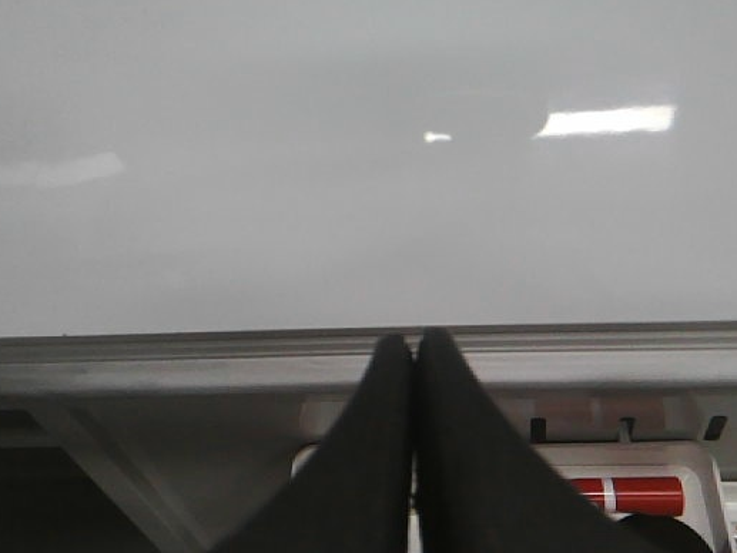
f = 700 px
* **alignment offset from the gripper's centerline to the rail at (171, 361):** 8 cm to the left and 6 cm down.
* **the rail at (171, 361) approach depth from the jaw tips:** 10 cm.
